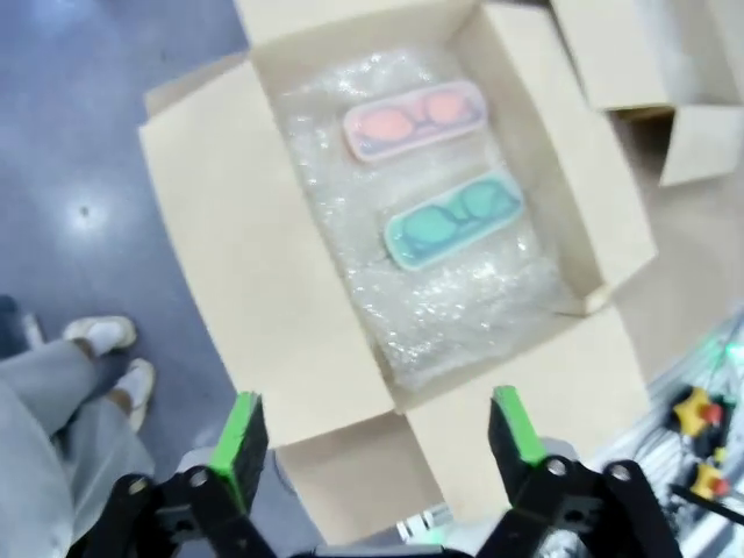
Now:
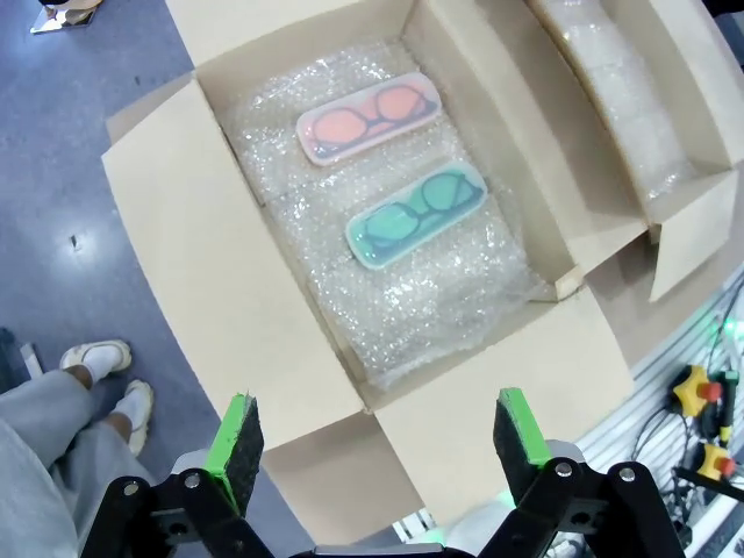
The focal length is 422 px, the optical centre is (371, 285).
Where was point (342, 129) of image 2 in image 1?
[388, 128]
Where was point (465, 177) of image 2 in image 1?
[504, 188]
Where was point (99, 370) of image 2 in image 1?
[102, 345]
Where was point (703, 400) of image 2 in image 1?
[702, 420]
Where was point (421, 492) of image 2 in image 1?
[444, 492]
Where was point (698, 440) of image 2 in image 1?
[693, 458]
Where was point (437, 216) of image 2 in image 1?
[474, 223]
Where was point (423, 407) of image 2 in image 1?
[454, 409]
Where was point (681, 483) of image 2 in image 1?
[674, 498]
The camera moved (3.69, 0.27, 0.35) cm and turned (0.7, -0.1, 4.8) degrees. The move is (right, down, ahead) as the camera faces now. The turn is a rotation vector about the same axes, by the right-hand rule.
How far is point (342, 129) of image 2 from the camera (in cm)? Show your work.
Match in image 1: (388, 128)
Lens distortion: too large to triangulate
Depth ≈ 43.2 cm
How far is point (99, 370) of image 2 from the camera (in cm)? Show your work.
Match in image 1: (102, 345)
Lens distortion: too large to triangulate
Depth ≈ 100.5 cm
